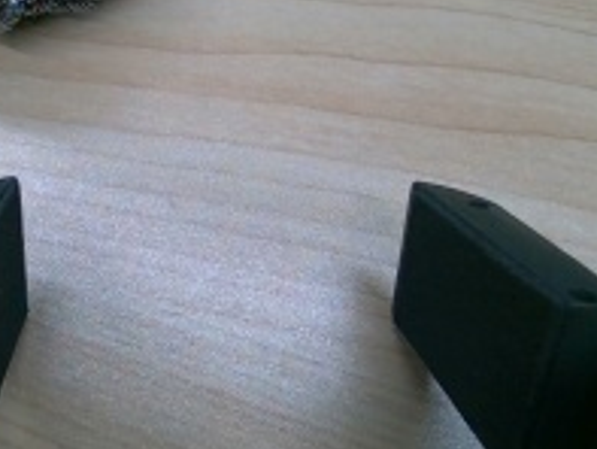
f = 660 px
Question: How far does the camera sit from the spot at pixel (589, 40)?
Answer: 15.4 cm

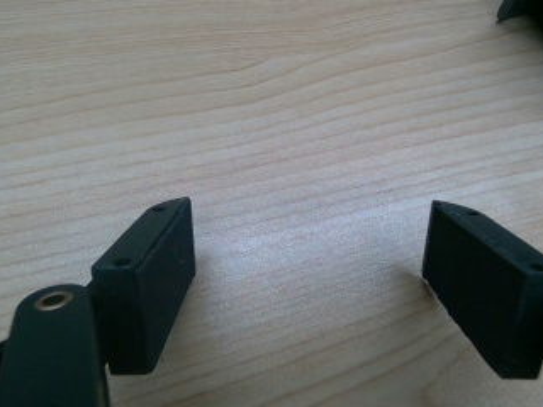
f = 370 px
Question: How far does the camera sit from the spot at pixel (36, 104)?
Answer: 13.7 cm

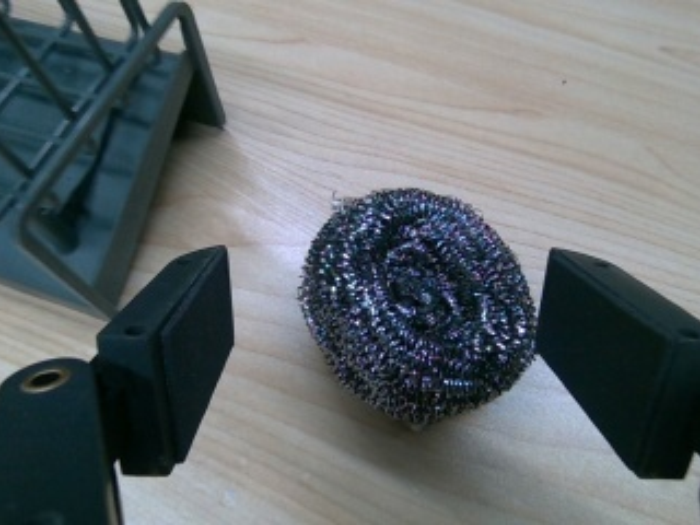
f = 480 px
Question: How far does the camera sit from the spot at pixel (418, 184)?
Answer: 18.8 cm

